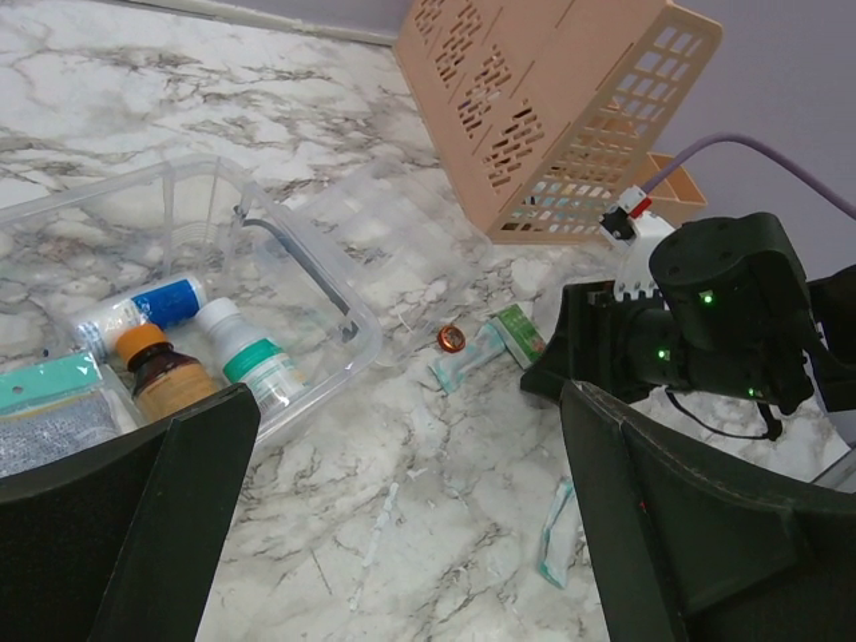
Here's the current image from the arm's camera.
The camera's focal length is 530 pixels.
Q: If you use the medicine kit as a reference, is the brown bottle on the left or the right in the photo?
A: left
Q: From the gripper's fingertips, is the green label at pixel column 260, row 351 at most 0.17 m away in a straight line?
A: no
